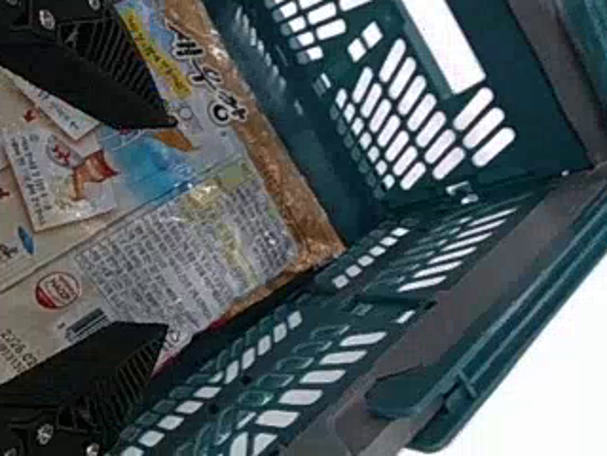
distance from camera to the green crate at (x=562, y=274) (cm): 10.9
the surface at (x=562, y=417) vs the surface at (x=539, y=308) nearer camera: surface at (x=539, y=308)
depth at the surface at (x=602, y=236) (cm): 11.6
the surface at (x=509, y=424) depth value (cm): 30.3
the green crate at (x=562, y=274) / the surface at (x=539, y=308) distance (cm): 1.2
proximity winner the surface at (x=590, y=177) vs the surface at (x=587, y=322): surface at (x=590, y=177)
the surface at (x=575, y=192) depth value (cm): 13.5
